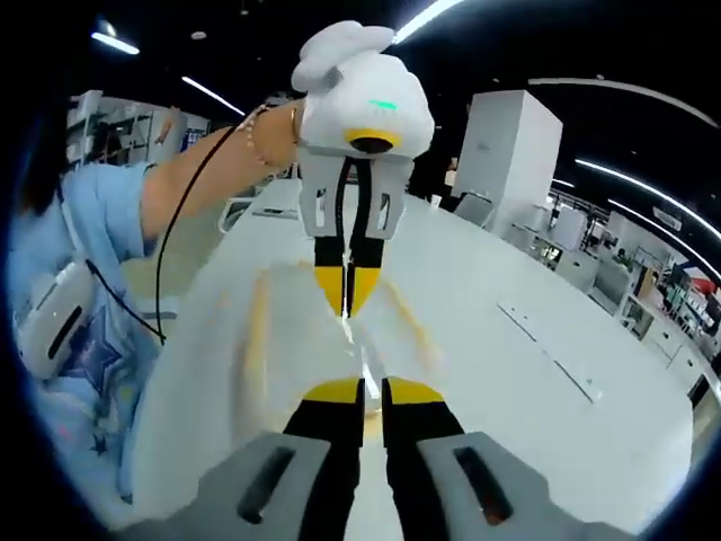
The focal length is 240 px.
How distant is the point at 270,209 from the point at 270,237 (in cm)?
26.1

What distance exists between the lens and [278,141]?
194 mm

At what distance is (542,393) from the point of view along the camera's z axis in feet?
0.781

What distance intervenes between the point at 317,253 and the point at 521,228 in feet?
9.553

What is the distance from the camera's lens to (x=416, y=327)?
341mm

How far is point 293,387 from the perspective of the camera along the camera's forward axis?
0.684ft

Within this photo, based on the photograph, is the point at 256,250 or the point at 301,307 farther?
the point at 256,250

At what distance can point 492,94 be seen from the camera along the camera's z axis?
7.992ft

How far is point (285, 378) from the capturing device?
0.216m

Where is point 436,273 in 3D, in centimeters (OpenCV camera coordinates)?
(14.5, -0.3, 53.9)

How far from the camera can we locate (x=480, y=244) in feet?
2.985

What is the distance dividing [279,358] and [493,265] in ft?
2.251

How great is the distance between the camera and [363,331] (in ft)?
1.017

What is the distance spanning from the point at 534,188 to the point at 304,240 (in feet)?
11.299

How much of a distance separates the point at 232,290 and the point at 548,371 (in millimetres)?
517

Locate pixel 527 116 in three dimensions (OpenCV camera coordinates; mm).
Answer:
(2031, -2092, 2117)

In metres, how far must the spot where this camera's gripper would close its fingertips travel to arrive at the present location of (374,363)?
0.143

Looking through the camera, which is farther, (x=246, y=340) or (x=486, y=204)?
(x=486, y=204)

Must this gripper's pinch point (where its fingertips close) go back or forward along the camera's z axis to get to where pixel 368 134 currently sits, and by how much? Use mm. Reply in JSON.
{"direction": "back", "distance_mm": 31}

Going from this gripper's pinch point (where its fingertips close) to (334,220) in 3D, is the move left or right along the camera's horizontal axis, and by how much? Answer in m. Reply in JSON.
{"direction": "left", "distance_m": 0.040}

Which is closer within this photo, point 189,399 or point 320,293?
point 189,399

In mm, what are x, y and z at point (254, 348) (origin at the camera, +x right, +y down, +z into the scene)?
(-138, 85, 239)

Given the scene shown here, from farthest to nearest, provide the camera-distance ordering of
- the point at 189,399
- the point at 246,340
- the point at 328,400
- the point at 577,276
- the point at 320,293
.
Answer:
the point at 577,276, the point at 320,293, the point at 246,340, the point at 189,399, the point at 328,400

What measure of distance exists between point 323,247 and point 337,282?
0.095ft

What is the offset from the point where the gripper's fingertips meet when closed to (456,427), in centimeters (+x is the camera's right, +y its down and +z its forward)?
(1.6, -0.5, -6.5)

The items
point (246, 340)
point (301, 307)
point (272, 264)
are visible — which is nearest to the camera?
point (246, 340)

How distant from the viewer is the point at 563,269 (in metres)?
1.773
